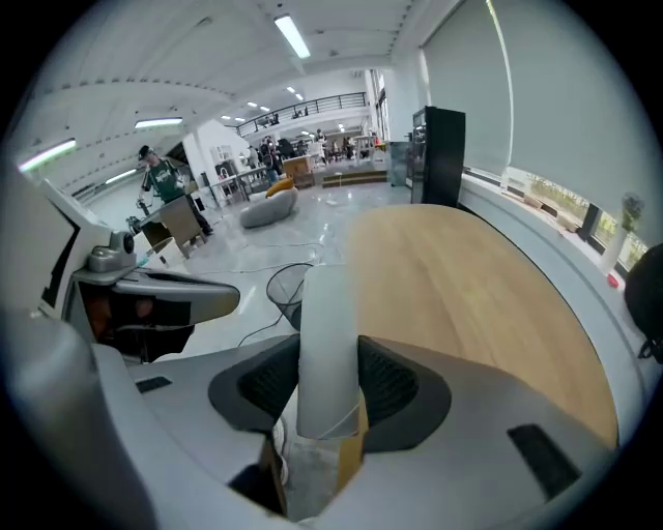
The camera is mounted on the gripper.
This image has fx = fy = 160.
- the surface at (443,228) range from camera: 41 centimetres
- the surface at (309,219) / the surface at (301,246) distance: 60 centimetres
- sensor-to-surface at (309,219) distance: 182 centimetres
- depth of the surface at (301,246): 135 centimetres
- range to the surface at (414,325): 21 centimetres
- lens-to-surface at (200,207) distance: 341 centimetres
